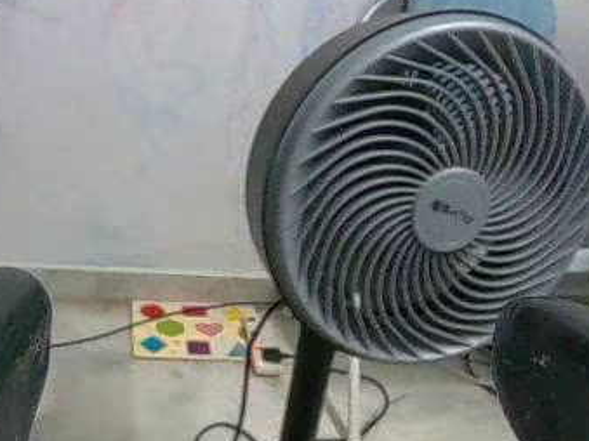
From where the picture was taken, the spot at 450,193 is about 501 mm away.
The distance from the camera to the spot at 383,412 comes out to 1299 mm.
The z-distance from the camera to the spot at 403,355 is 541 mm.
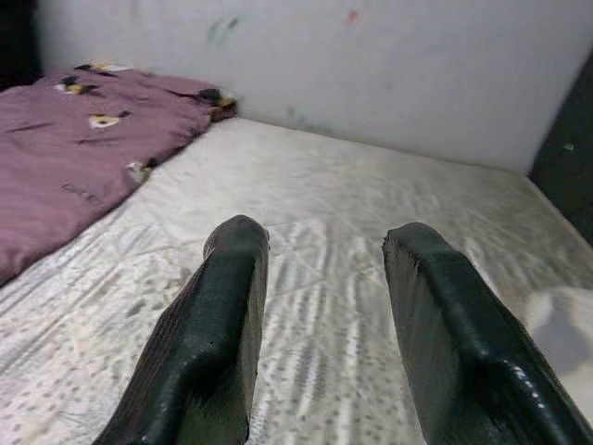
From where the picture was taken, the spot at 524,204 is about 1057 mm away.
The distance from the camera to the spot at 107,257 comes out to 637 mm.
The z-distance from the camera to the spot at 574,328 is 489 mm.
